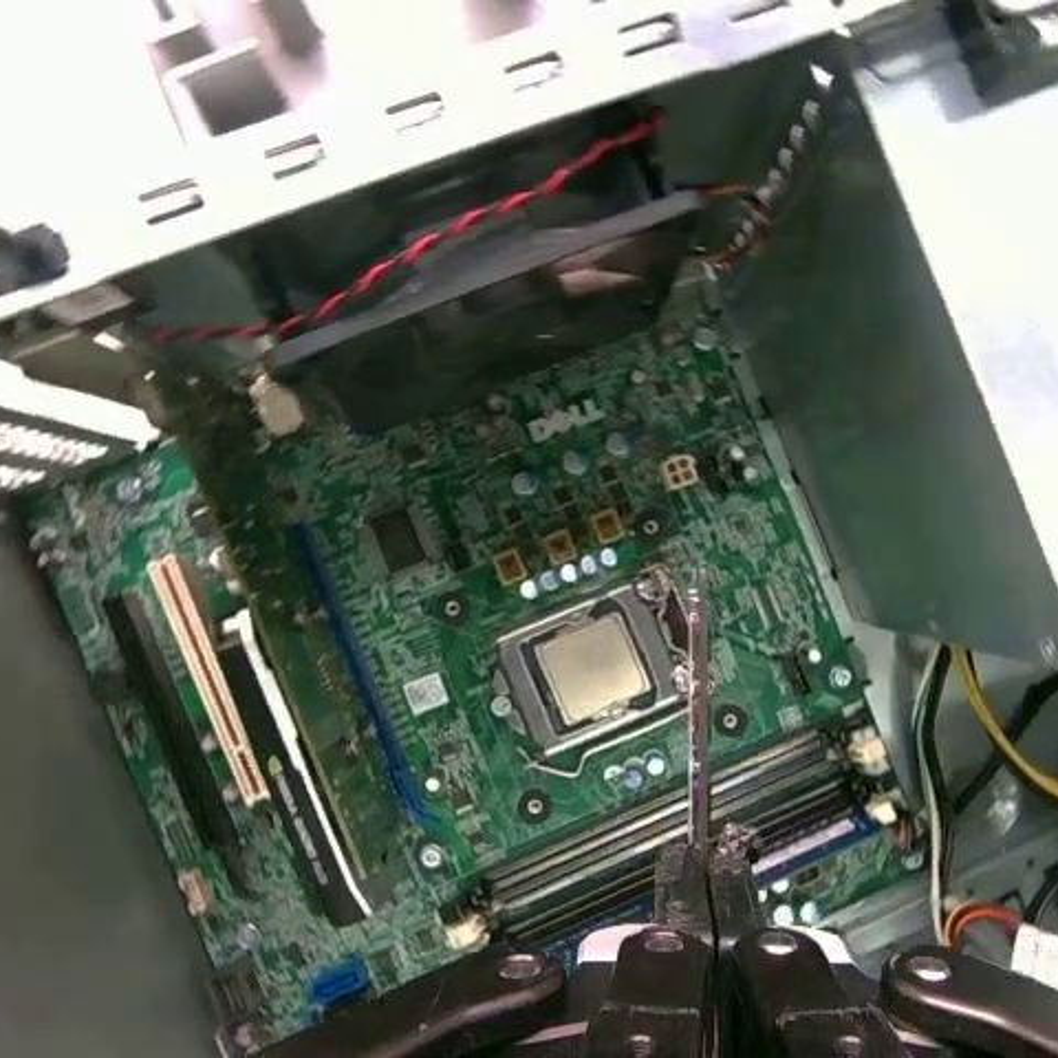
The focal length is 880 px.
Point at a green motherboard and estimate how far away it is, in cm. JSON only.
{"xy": [455, 594], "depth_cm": 30.5}
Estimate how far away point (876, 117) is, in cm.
17.7
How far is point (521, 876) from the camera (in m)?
0.301
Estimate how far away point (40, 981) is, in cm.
22.2
